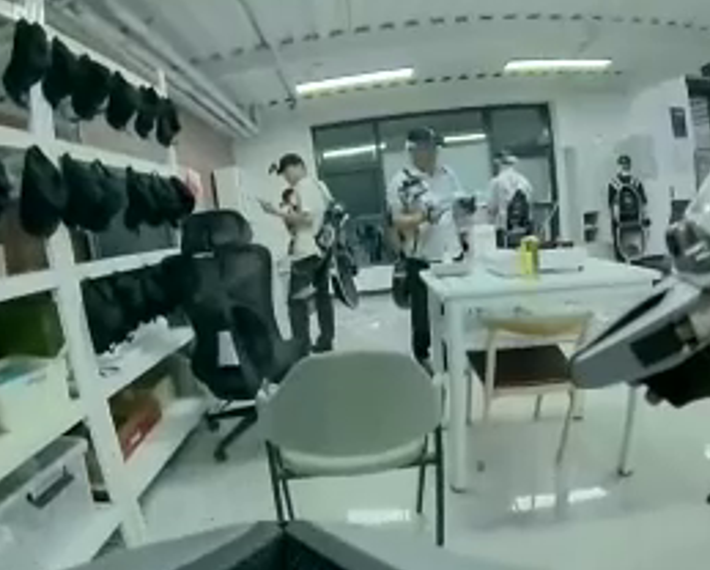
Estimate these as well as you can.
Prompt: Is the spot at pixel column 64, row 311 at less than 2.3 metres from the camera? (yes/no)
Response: Yes

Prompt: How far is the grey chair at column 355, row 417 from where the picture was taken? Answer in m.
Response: 0.86

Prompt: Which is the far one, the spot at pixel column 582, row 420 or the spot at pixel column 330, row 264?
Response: spot at pixel column 330, row 264

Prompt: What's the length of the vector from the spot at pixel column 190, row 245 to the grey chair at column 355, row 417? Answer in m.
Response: 1.13

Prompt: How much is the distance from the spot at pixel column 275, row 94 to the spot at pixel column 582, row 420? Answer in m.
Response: 4.09

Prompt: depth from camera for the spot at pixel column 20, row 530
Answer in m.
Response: 0.75

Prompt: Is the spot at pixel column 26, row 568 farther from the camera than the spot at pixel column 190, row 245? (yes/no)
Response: No

